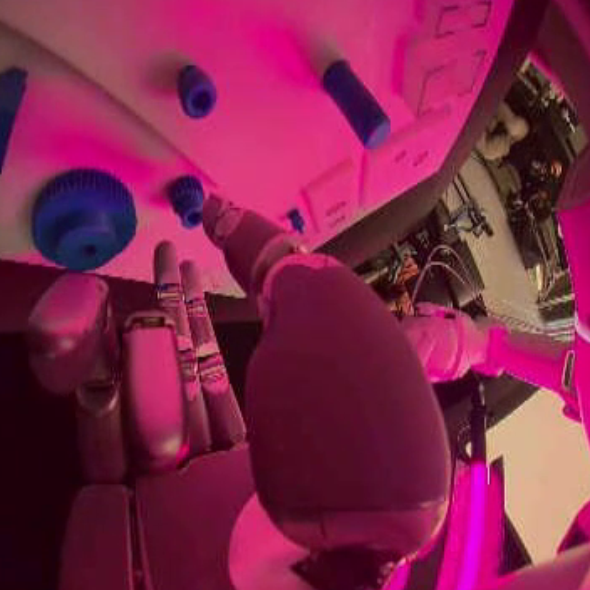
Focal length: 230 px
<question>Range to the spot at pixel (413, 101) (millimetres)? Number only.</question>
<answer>139</answer>
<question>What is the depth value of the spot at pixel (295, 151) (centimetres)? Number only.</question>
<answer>15</answer>
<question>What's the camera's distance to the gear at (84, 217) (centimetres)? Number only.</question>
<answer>8</answer>
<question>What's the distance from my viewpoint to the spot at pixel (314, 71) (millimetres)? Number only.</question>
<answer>97</answer>
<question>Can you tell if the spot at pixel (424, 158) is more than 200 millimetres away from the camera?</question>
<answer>yes</answer>
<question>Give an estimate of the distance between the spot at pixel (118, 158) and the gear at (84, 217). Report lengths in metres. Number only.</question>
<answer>0.03</answer>
